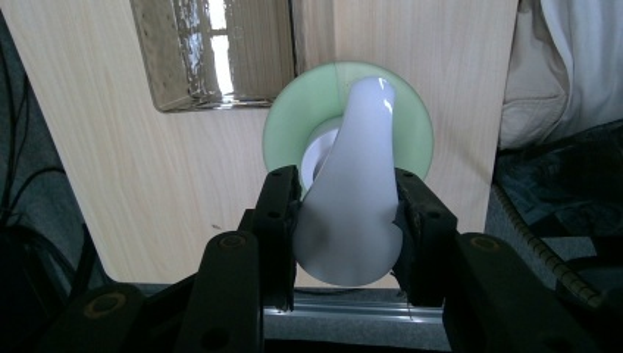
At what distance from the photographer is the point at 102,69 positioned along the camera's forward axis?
40.8 cm

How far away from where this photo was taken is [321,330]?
1.338 m

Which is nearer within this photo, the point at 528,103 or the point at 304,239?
the point at 304,239

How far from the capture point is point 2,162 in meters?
1.234

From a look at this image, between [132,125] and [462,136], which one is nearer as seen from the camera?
[462,136]

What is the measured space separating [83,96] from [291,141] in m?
0.396

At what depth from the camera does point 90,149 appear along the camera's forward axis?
456 mm

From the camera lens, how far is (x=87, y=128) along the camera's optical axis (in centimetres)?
44.3

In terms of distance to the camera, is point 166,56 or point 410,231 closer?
point 410,231

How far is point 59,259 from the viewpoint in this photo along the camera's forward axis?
1370 millimetres

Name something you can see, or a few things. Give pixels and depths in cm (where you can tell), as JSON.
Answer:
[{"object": "mesh basket", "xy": [182, 59]}, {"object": "green bottle", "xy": [294, 125], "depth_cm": 17.4}]

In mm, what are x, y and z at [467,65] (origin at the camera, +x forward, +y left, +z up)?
(355, -175, 124)

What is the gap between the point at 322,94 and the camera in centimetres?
16.5

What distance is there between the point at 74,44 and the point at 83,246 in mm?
1254

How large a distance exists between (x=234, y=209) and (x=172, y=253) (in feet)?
0.468

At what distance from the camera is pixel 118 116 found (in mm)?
431

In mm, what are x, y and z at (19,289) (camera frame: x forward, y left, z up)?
(1295, 1192, -458)

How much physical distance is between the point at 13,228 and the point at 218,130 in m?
1.473
